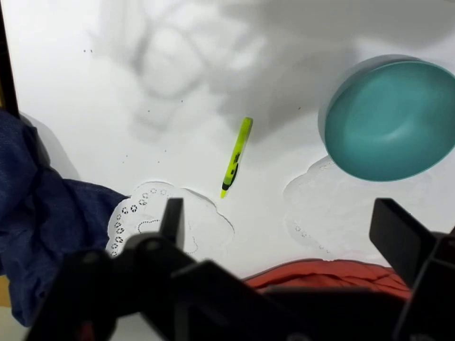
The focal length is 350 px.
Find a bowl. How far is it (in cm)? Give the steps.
Location: (399, 108)
Edges: (381, 65), (410, 175)
Size in pixels = √((410 − 381)² + (175 − 65)²) = 114 px
True size ≈ 16.1 cm
Depth = focal length × true size / size in pixels = 350 × 16.1 / 114 = 49.4 cm
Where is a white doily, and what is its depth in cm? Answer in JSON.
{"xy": [135, 218], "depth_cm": 63.1}
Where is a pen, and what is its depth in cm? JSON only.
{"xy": [247, 122], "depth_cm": 52.8}
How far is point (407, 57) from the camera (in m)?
0.463
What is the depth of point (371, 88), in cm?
48.7
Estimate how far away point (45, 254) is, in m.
0.626
